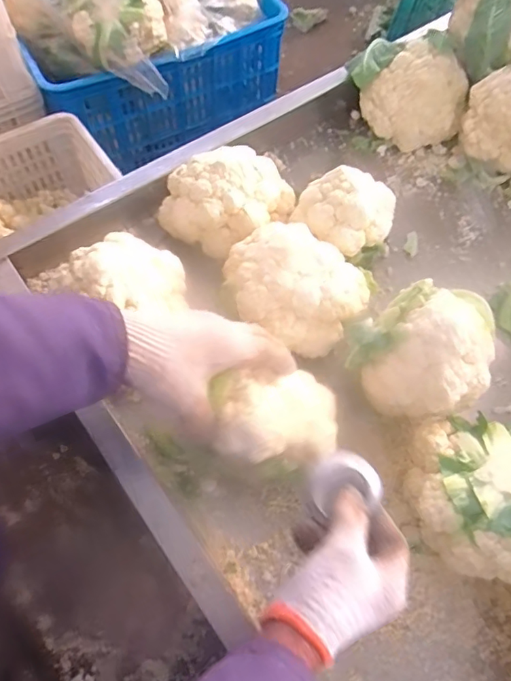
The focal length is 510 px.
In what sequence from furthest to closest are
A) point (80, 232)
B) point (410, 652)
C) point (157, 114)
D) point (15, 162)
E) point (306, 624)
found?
point (157, 114) > point (15, 162) > point (80, 232) > point (410, 652) > point (306, 624)

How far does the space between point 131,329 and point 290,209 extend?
34.3 cm

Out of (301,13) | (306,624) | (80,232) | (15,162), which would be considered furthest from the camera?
(301,13)

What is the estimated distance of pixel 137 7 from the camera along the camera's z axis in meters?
0.879

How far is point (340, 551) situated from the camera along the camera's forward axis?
389 millimetres

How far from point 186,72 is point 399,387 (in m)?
0.829

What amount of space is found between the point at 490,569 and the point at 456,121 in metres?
0.612

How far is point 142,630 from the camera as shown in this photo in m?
0.791

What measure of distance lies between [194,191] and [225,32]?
59.3cm

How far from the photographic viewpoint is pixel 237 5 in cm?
101.0

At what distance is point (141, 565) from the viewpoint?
828 mm

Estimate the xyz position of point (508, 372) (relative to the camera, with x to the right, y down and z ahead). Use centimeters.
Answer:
(31.7, 4.0, 63.9)

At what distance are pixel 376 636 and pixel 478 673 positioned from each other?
0.328 ft

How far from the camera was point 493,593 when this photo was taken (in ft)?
1.698

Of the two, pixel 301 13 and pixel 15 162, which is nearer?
pixel 15 162

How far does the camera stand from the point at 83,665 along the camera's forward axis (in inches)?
29.73

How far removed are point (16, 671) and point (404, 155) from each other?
929 mm

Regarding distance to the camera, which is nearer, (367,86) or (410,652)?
(410,652)

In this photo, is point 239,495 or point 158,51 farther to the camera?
point 158,51

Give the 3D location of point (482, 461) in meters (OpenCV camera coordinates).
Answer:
(0.209, 0.112, 0.470)

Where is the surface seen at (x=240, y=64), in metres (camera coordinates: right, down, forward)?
(-0.031, -0.578, 1.068)

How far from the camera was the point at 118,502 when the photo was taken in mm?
863

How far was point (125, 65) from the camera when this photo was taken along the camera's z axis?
0.915 m
